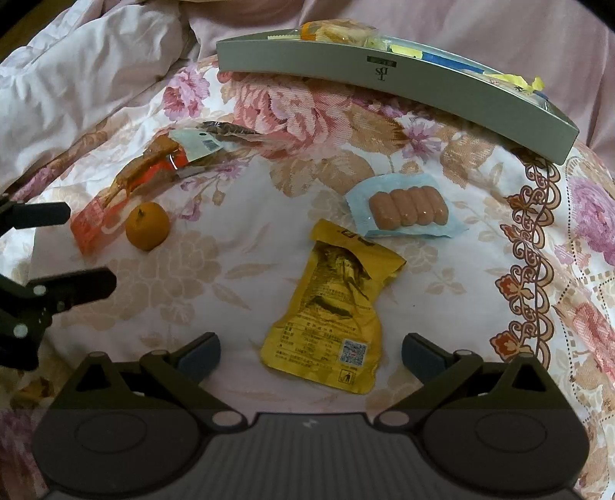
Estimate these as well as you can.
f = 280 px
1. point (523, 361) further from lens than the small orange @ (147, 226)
No
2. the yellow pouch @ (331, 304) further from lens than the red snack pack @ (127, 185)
No
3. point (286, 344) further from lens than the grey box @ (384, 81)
No
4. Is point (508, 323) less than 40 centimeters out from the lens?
Yes
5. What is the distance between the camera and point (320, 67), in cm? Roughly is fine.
Approximately 20 centimeters
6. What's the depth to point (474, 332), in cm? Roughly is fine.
Approximately 15 centimeters
